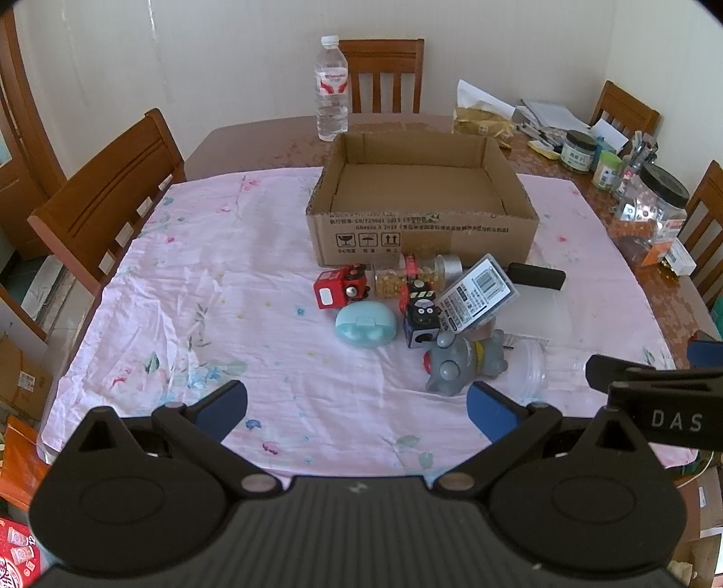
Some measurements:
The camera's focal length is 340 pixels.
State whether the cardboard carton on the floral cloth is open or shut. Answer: The carton is open at the top.
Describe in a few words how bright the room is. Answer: Evenly and moderately lit
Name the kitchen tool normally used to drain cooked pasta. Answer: A colander
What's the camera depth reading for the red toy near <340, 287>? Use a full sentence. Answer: The distance between the camera and the red toy near <340, 287> comes out to 32.3 centimetres.
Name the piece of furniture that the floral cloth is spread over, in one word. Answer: Table
